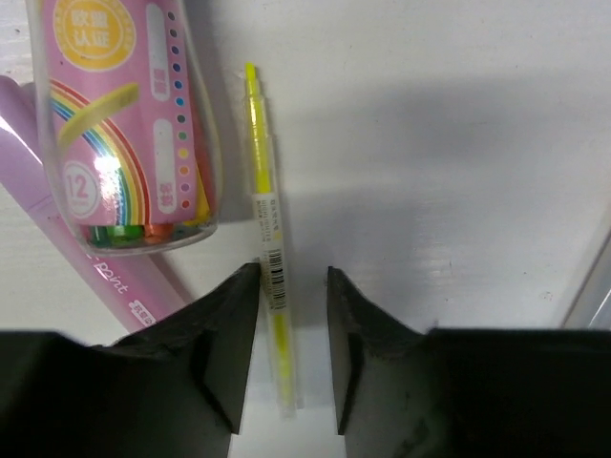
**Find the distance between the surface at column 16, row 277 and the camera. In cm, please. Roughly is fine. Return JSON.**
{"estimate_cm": 14}

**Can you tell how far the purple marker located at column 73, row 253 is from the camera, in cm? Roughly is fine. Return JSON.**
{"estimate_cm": 13}

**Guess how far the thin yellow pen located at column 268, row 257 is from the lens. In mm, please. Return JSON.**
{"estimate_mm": 146}

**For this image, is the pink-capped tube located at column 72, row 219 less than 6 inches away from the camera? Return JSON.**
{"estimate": true}

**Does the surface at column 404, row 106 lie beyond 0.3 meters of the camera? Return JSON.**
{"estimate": false}

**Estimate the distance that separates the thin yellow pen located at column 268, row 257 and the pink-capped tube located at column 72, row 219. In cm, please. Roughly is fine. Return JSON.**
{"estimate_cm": 7}

